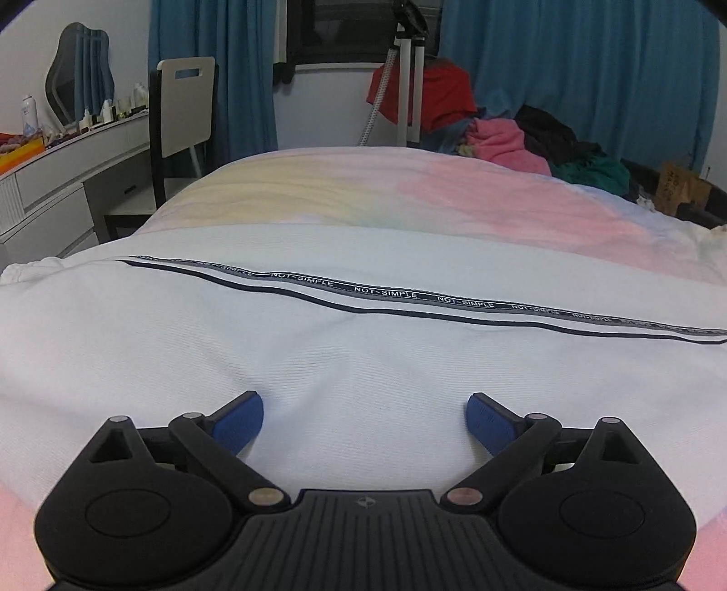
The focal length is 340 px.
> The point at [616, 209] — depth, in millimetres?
395 millimetres
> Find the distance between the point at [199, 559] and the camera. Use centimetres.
4.3 centimetres
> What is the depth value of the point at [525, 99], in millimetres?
1259 millimetres
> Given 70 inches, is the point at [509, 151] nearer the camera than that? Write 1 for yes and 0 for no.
1
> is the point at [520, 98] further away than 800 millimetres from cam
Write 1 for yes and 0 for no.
1
